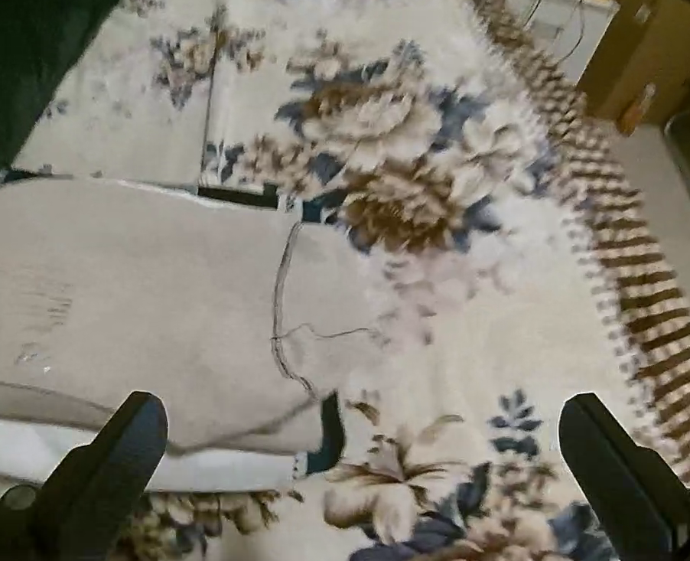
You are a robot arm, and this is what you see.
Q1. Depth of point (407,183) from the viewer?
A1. Roughly 0.489 metres

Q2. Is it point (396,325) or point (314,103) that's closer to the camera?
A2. Point (396,325)

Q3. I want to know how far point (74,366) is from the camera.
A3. Roughly 0.216 metres

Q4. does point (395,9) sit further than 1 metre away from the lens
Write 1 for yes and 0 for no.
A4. 0

